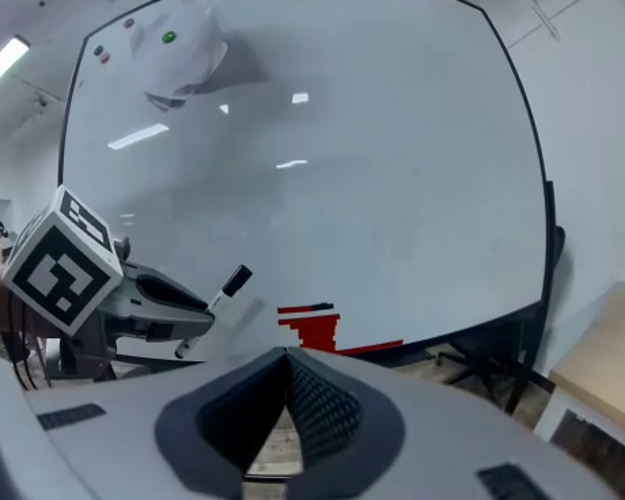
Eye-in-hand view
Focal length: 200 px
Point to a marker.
235,281
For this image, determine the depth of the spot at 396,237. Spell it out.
Thirty-five centimetres.
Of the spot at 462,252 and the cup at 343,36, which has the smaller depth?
No cup in this image.
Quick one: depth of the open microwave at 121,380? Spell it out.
Open microwave not found.
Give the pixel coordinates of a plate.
Plate not found.
